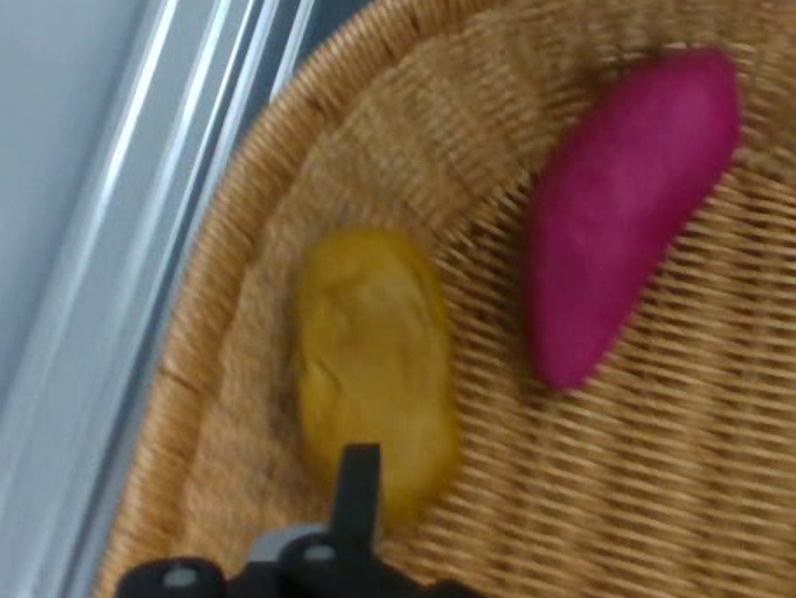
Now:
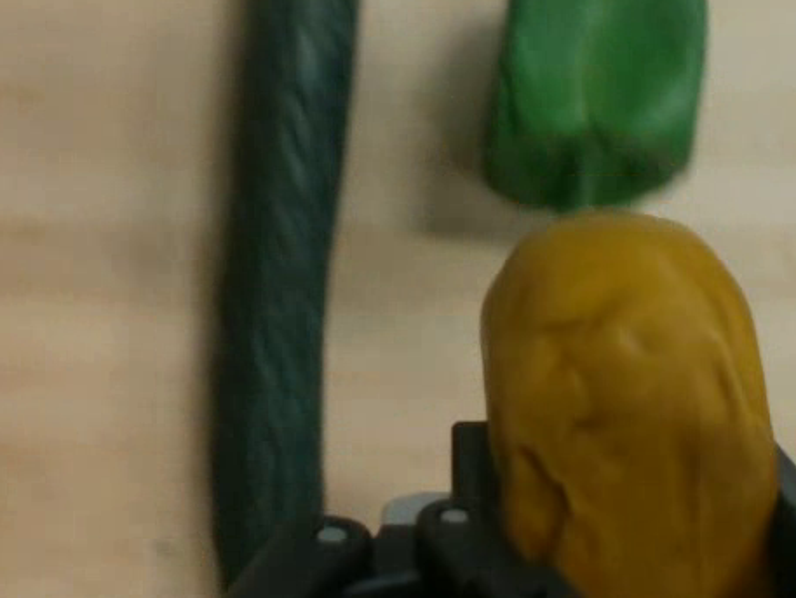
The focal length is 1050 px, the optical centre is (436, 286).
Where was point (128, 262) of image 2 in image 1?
out of view
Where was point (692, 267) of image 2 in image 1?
moved
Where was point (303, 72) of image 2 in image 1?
out of view
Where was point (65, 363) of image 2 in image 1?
out of view
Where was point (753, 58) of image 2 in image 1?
out of view
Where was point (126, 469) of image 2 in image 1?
out of view
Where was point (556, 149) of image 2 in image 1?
out of view
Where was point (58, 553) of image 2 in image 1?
out of view
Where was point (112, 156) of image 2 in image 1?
out of view
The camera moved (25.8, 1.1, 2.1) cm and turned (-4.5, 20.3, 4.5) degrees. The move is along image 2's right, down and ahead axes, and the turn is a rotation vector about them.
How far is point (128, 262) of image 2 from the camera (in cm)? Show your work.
In image 1: out of view, so can't triangulate
Estimated depth ≈ 34.8 cm
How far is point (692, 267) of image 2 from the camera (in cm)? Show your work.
In image 1: it moved, so can't triangulate
Estimated depth ≈ 14.7 cm
